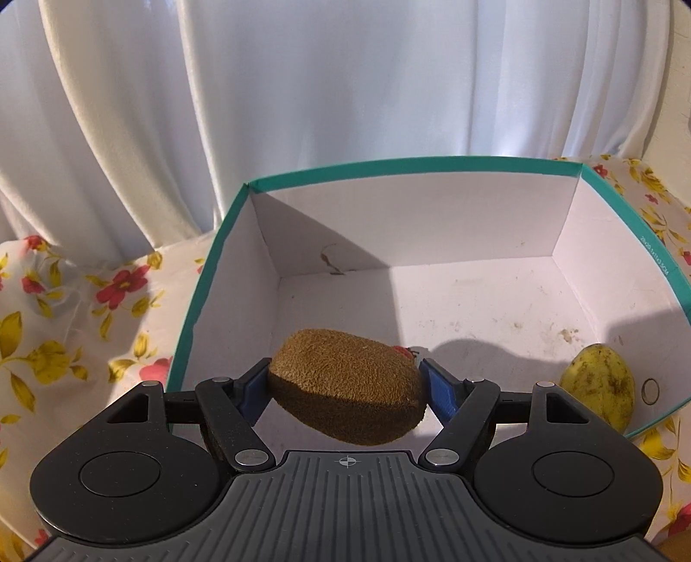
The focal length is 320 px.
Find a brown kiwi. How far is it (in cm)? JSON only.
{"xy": [349, 387], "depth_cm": 11.2}
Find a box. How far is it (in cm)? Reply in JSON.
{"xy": [497, 266], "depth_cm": 28.4}
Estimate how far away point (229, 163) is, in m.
0.306
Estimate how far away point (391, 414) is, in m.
0.110
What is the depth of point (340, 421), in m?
0.113
